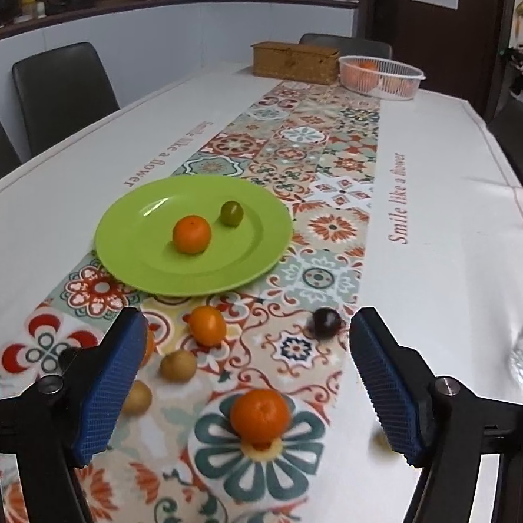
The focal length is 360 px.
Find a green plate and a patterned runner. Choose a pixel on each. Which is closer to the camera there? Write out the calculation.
Green plate: at (136, 250), depth ≈ 38.3 cm
Patterned runner: at (176, 495), depth ≈ 18.4 cm
Comparison: 18.4 < 38.3
Closer: patterned runner
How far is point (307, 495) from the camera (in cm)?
18.6
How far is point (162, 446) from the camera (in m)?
0.215
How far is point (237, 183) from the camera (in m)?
0.477
